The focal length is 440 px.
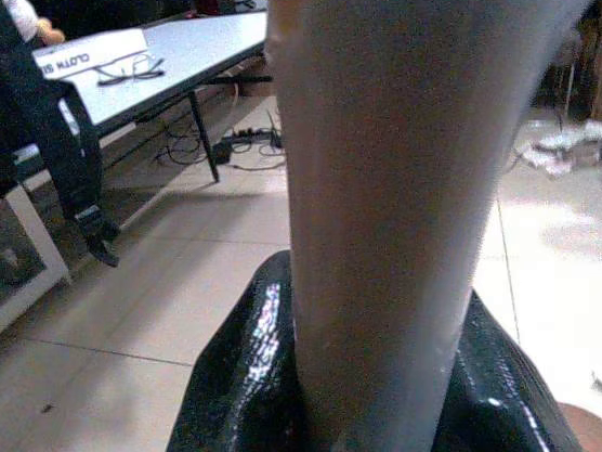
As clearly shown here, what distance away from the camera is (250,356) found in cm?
6.0

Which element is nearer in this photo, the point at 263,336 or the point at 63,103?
the point at 263,336

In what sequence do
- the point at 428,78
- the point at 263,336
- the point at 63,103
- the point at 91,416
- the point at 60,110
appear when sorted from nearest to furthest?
the point at 428,78, the point at 263,336, the point at 60,110, the point at 63,103, the point at 91,416

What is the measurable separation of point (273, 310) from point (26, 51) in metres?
0.46

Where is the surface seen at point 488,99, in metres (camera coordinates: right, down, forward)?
(0.019, -0.013, 0.044)

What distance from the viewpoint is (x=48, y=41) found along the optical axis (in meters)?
0.59

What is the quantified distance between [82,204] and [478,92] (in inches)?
19.83

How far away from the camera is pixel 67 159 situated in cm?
45.5

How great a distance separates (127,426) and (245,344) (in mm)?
962

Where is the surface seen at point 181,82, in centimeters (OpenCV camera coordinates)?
(-19.9, -23.8, 73.8)

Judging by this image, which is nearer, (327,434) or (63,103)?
(327,434)

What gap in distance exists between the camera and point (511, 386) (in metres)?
0.06

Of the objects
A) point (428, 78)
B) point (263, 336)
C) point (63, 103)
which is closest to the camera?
point (428, 78)

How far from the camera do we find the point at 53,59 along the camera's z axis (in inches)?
35.12

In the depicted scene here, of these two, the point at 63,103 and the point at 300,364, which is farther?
the point at 63,103

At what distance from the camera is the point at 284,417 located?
58 millimetres

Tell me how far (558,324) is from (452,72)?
1.07 m

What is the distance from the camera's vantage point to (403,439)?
0.06 meters

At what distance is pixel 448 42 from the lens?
41 millimetres

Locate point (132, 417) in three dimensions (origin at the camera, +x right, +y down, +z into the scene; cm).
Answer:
(-33.8, 38.5, 89.4)

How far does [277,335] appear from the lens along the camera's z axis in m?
0.06
